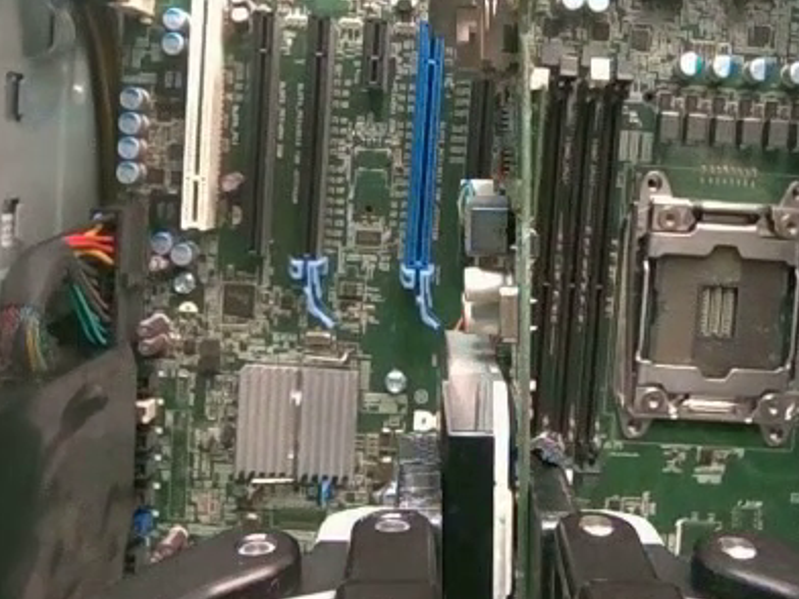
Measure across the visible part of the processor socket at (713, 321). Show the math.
True span ≈ 8.4 cm
Edges: (707, 419), (722, 202)
Span in the image = sqrt((722 - 707)^2 + (419 - 202)^2) = 218 px
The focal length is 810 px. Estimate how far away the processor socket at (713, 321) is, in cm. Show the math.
Distance from the camera = focal length * true span / span in the image = 810 * 8.4 / 218 = 31.2 cm
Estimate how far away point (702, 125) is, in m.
0.299
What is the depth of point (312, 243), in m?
0.301
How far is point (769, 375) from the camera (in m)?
0.306
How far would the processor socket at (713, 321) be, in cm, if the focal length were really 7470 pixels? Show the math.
Distance from the camera = focal length * true span / span in the image = 7470 * 8.4 / 218 = 287.8 cm
